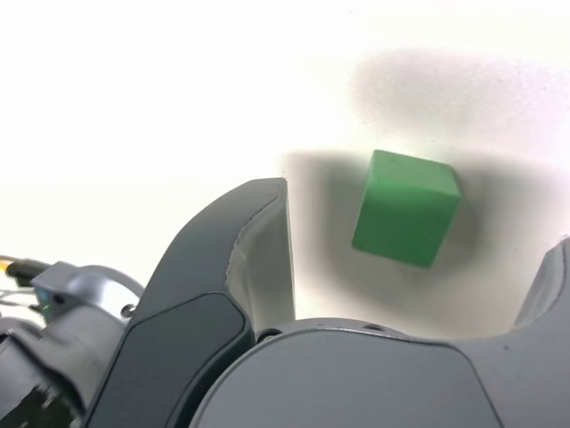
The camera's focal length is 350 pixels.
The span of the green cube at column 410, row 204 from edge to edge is 3.9 cm.
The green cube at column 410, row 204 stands 4.0 cm high.
